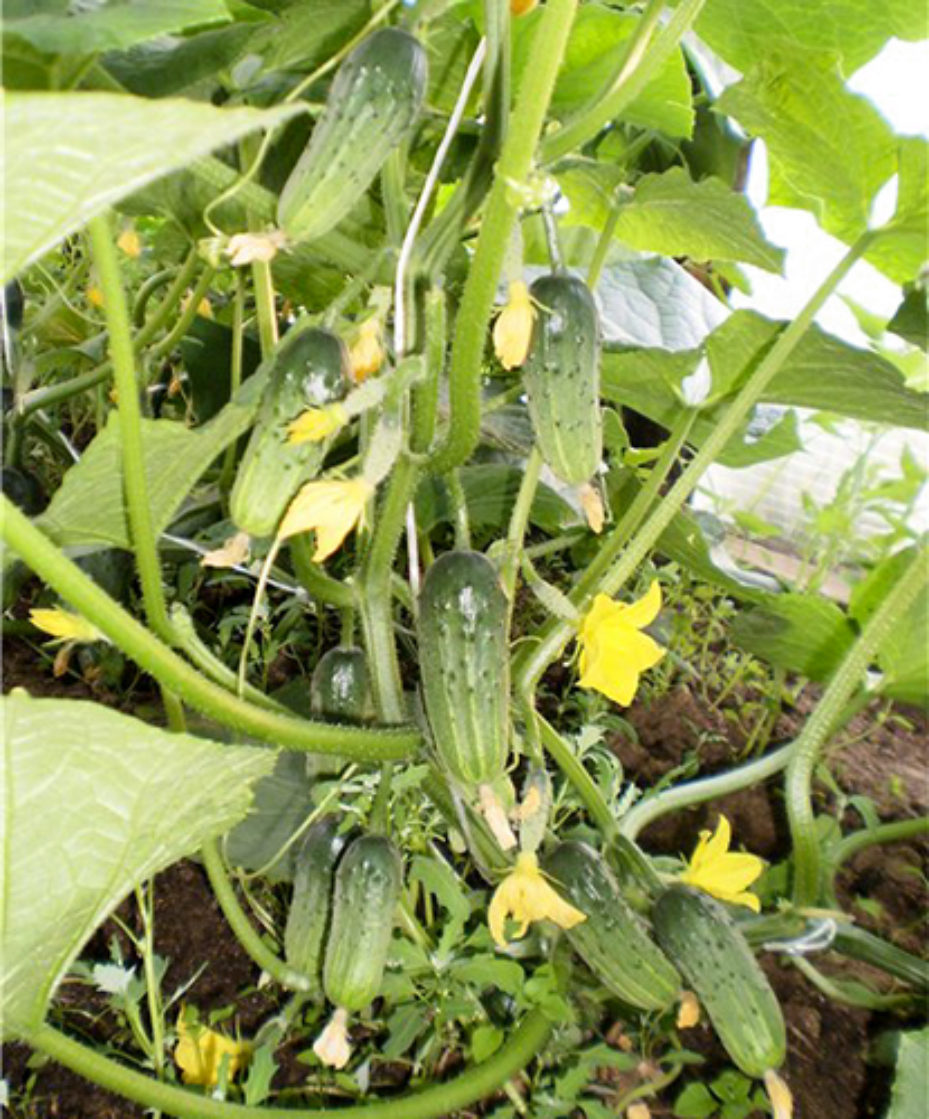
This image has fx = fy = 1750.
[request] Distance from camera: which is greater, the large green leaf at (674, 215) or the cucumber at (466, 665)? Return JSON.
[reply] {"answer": "large green leaf"}
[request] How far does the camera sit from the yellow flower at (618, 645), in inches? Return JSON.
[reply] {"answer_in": 29.8}
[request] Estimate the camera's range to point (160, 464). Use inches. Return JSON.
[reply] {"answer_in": 29.8}
